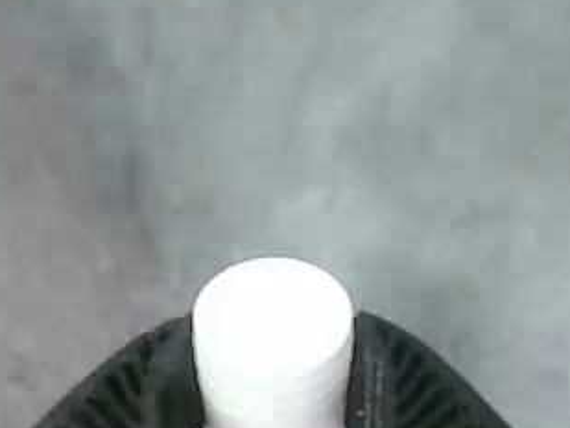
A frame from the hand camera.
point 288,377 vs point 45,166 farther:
point 45,166
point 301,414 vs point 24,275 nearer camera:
point 301,414
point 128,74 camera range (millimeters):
154
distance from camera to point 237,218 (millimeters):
165
